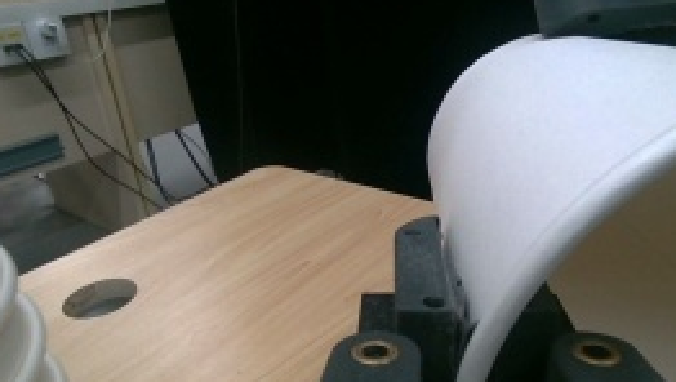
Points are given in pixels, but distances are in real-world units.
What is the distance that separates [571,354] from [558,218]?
0.019 meters

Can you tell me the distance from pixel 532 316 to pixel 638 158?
0.027 meters

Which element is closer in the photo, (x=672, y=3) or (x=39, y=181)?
(x=672, y=3)

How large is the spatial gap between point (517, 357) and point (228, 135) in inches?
57.38

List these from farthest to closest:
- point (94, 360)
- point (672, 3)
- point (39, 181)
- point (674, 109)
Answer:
point (39, 181) > point (94, 360) > point (672, 3) > point (674, 109)

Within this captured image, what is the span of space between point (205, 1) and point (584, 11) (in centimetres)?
134.7

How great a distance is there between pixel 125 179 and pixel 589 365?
5.555ft

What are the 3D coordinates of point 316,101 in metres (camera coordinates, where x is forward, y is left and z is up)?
(1.469, 0.052, 0.226)

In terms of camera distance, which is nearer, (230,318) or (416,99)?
(230,318)

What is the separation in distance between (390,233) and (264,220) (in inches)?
4.62

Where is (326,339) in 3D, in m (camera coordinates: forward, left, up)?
(0.343, 0.007, -0.092)

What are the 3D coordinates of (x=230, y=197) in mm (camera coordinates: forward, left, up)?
(559, 102, -7)

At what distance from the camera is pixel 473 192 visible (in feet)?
0.321

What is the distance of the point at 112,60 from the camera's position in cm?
150.7

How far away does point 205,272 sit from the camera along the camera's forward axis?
16.99 inches

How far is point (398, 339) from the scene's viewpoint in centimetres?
7.3

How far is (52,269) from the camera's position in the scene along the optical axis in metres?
0.460

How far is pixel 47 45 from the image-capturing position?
4.544ft

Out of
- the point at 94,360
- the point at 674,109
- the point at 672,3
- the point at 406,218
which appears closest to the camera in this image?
the point at 674,109

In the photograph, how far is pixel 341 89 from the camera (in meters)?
1.409

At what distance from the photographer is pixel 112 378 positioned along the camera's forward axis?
0.333m

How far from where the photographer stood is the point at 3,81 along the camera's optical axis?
1357 millimetres

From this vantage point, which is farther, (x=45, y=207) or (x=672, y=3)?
(x=45, y=207)
